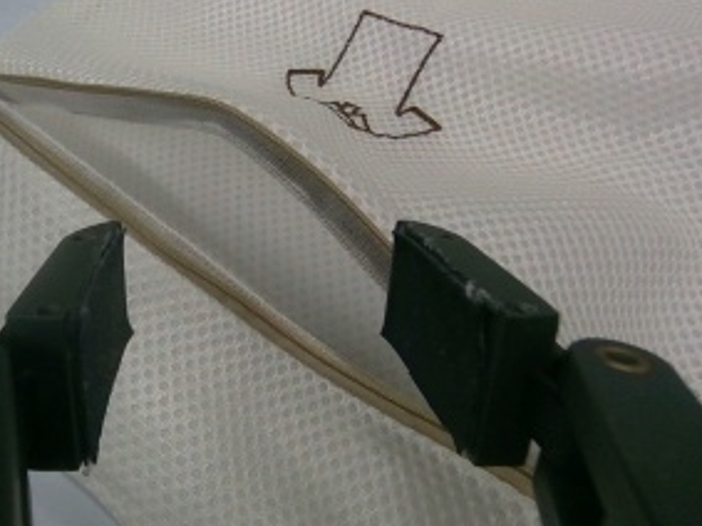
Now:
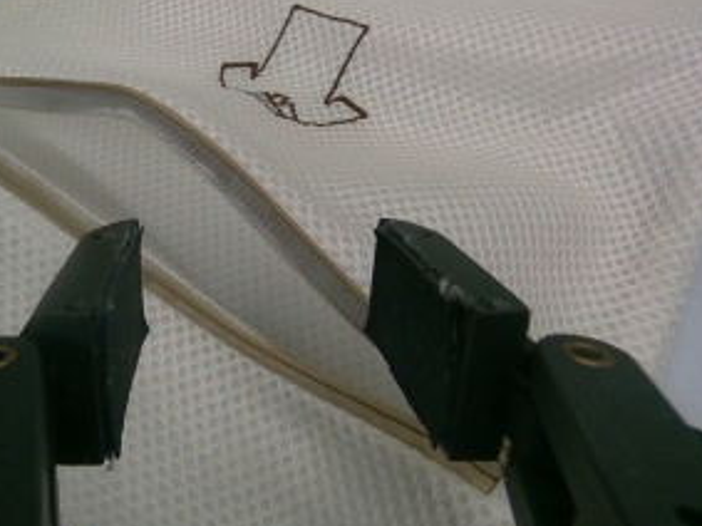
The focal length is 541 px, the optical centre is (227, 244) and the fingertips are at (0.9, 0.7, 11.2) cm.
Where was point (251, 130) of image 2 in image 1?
[325, 139]
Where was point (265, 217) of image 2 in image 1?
[345, 224]
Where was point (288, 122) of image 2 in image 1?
[362, 134]
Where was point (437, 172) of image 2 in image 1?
[517, 189]
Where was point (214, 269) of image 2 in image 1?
[283, 276]
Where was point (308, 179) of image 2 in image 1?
[385, 190]
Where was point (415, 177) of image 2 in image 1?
[494, 193]
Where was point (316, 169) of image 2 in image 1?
[392, 182]
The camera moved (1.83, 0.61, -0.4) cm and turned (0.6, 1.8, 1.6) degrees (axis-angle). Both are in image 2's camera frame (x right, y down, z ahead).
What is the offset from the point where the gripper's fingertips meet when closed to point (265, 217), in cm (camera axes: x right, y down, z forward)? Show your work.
In image 1: (345, 224)
Lens distortion: small
Corrected for the turn = (345, 224) rotated by (-0.6, -1.8, -1.6) degrees = (327, 227)
Disparity in x = 327 - 265 = 62 px
Pixels from centre = 327 - 227 = 100 px
Depth = (focal length * move right - pixels from centre * move ahead) / disparity = (541 * 1.83 - 100 * (-0.4)) / 62 = (990.03 - (-40)) / 62 = 1030.03 / 62 = 16.6 cm
Right of the camera = (x - centre x) * depth / focal length = (265 - 227) * 16.6 / 541 = 1.2 cm
Down from the camera = (y - centre y) * depth / focal length = (217 - 244) * 16.6 / 541 = -0.8 cm
Offset = (right, down, depth) - fingertips = (1.2, -0.8, 16.6) - (0.9, 0.7, 11.2) = (0.3, -1.5, 5.4) cm
Would closing now pinch that exact spot? no
